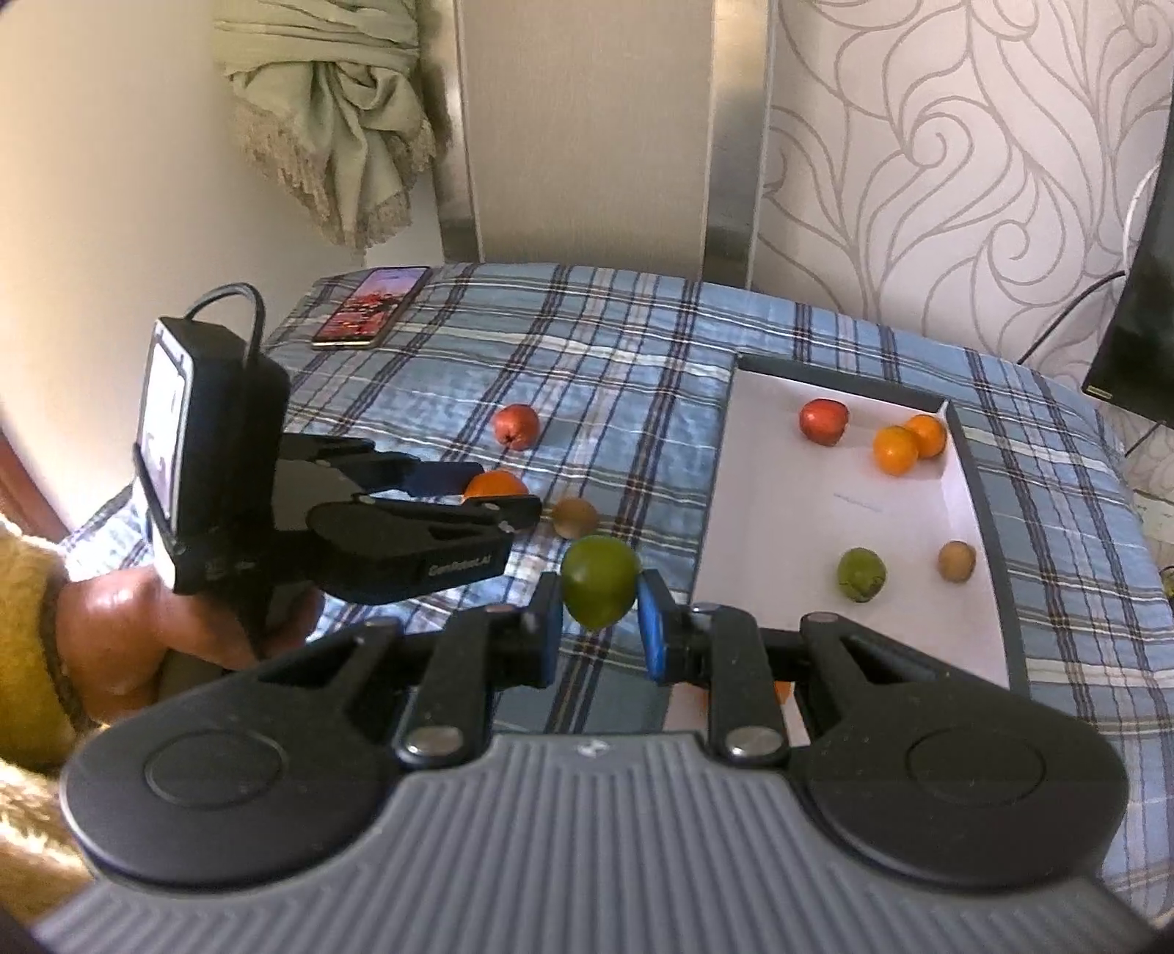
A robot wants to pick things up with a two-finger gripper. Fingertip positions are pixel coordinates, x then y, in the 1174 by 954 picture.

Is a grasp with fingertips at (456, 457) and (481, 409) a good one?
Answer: No

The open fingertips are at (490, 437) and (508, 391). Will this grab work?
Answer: No

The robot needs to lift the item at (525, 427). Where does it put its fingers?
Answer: [[473, 436], [561, 433]]

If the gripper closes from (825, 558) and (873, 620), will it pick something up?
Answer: Yes

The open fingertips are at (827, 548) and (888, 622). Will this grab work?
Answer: Yes

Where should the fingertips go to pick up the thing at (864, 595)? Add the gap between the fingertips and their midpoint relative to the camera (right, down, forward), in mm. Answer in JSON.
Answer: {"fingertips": [[812, 542], [897, 632]], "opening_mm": 73, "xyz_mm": [142, 73, 270]}

